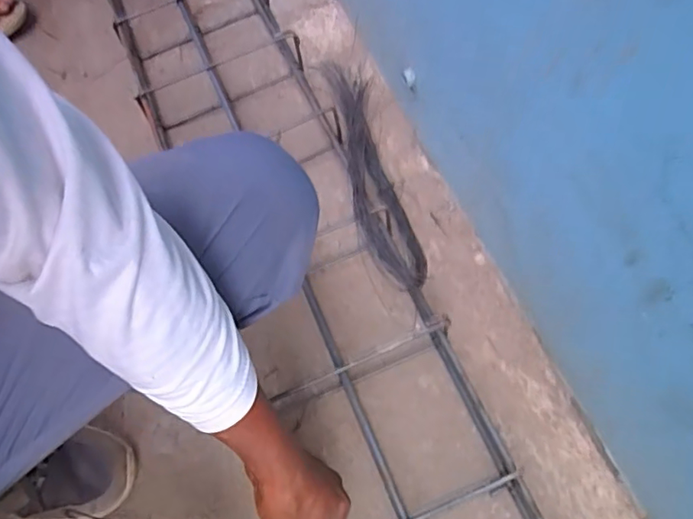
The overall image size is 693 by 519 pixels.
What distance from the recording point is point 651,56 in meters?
0.35

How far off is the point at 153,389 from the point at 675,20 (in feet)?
1.30

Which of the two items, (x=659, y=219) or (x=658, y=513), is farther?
(x=658, y=513)

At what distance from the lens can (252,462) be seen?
0.43 metres

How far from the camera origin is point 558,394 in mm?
642

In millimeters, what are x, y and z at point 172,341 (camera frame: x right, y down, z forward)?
(-106, 50, 336)

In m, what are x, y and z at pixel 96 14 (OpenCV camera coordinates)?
(-0.469, -0.460, 1.037)

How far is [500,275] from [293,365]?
0.923 feet

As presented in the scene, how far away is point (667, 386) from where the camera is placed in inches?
18.25

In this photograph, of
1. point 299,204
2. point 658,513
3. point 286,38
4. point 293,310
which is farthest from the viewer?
point 286,38

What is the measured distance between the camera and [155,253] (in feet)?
1.01

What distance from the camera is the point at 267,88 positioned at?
860 mm

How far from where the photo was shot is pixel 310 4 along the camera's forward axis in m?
0.93

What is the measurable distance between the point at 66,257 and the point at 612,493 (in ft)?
1.92

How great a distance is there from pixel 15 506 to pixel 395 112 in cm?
67.6

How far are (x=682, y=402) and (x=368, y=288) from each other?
0.36 m

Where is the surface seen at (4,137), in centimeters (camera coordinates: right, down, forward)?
(-14.3, -5.1, 23.1)

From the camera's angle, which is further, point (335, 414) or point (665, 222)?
point (335, 414)

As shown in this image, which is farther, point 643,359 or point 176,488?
point 176,488

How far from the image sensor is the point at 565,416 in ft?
2.07

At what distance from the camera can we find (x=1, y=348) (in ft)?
1.22

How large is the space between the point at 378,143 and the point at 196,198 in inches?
18.10

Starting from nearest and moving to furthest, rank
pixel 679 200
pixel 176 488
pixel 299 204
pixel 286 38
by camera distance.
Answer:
pixel 679 200 → pixel 299 204 → pixel 176 488 → pixel 286 38
